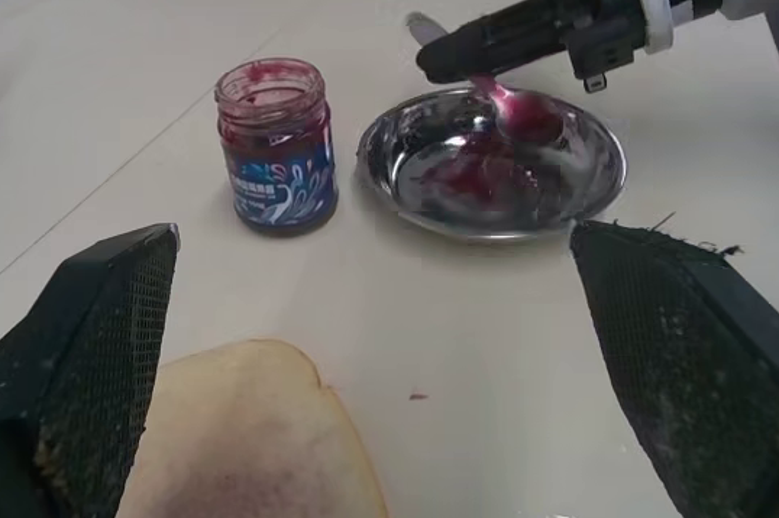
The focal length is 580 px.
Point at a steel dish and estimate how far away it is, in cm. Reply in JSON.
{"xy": [394, 138], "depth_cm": 34.1}
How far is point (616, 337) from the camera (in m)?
0.086
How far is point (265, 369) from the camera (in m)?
0.226
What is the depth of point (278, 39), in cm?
51.1
